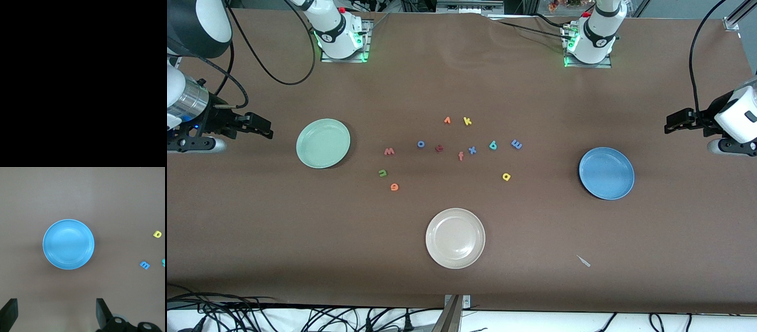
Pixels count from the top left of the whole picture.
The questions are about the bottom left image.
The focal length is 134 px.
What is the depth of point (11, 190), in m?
0.479
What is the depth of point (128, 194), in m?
0.488
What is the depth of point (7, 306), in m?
0.128
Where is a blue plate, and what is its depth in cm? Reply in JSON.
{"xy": [68, 244], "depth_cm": 52.7}
